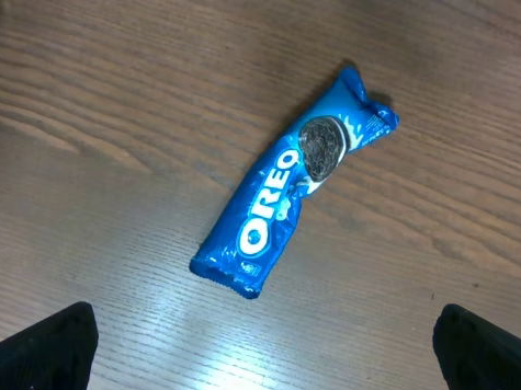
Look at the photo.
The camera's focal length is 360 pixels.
**how to center the jaws on the blue Oreo biscuit wrapper near (347, 119)? left or right, up or down, how much
Answer in a sentence.**
Shift 6.1 cm to the right and 0.9 cm up.

**What's the approach distance from the fingertips to the blue Oreo biscuit wrapper near (347, 119)? Tell me briefly.**
Approx. 18.9 cm.

